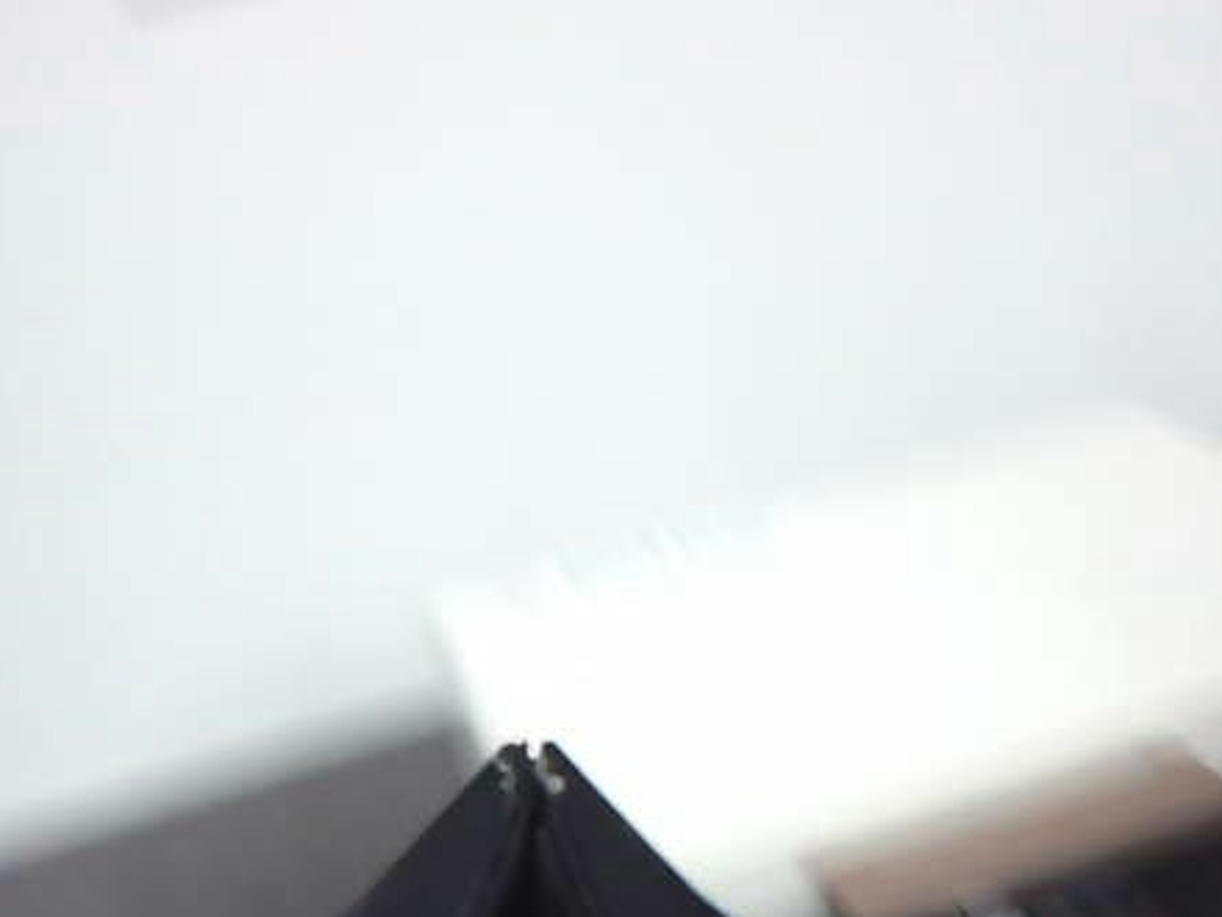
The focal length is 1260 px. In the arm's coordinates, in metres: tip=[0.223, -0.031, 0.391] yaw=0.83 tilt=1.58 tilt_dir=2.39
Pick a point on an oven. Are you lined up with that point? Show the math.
Oven: at (926, 696)
Where the gripper would land, going straight down: below the image
Gap right in the image ≈ 0.112 m
Gap up in the image ≈ 0.292 m
Image right, in the arm's axes = (cos(yaw), sin(yaw)) = (cos(0.83), sin(0.83)) = (0.675, 0.738)
Image up, in the arm's axes = (-sin(yaw), cos(yaw)) = (-0.738, 0.675)
Move = gap right × image right + gap up × image up = 0.112 × (0.675, 0.738) + 0.292 × (-0.738, 0.675) = (-0.140, 0.280) m
Goal = tip + move = (0.223, -0.031) + (-0.140, 0.280) = (0.083, 0.249) m
Length of the move = √((-0.140)² + 0.280²) = 0.313 m
Lined up (within 0.02 m)? 0.313 ≥ 0.02, so no
